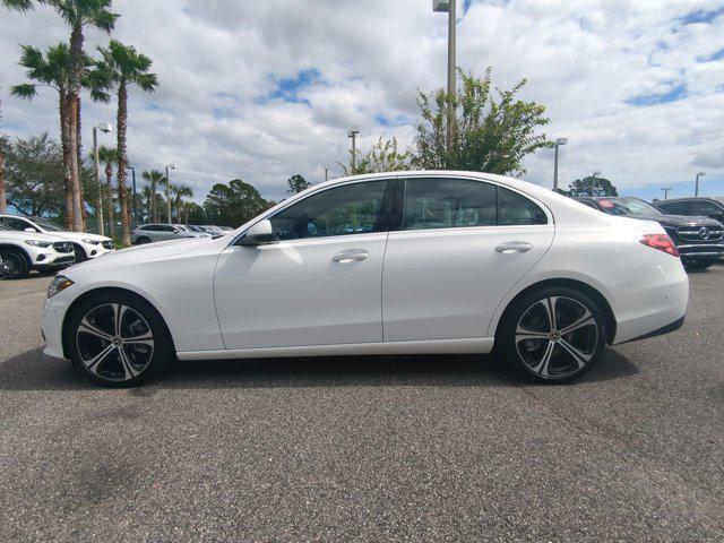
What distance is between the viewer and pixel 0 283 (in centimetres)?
877

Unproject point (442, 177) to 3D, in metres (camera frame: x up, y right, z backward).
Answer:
(0.72, 0.62, -3.21)

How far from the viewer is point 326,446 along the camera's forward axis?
88.1 inches

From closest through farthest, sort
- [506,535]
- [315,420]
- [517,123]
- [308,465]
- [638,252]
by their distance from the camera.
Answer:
[506,535]
[308,465]
[315,420]
[638,252]
[517,123]

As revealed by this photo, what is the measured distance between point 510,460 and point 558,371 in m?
1.16

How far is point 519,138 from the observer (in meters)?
10.1

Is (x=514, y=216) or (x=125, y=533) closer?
(x=125, y=533)

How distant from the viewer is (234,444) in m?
2.27

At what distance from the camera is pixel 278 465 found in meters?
2.07

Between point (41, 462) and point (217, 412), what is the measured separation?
35.0 inches

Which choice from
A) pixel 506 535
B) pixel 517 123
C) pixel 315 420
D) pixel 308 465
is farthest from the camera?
pixel 517 123

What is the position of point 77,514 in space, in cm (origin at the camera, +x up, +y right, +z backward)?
(-102, -119, -175)

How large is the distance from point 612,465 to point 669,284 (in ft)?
5.41

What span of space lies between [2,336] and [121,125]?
2295 centimetres

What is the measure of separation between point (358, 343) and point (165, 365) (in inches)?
56.4

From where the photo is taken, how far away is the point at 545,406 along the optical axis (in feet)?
8.71

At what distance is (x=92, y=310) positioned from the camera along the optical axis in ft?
9.86

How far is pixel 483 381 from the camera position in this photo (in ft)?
10.0

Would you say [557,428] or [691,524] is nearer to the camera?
[691,524]

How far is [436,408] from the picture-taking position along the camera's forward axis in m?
2.63

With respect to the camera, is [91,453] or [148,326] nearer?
[91,453]

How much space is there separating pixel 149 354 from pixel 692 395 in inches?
148

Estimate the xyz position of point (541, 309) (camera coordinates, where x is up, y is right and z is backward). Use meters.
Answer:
(-0.27, 1.26, -2.95)
